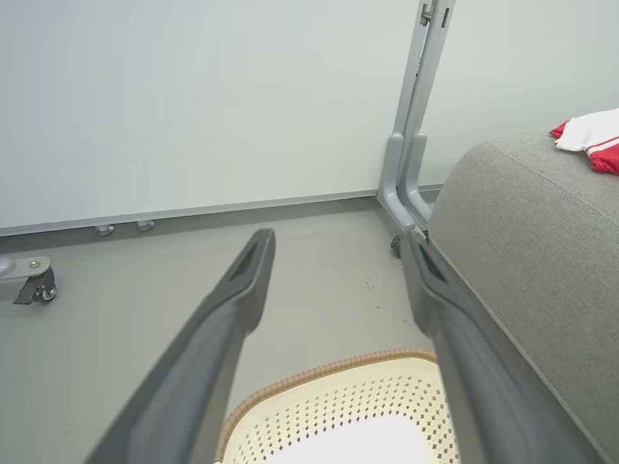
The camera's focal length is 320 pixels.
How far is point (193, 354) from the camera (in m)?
0.064
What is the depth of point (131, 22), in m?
0.478
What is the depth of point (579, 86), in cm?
84.7
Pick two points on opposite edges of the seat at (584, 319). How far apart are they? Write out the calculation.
Real span ≈ 36.1 cm
Opposite edges: (584, 154), (584, 434)
Span in the image = 434 − 154 = 280 px
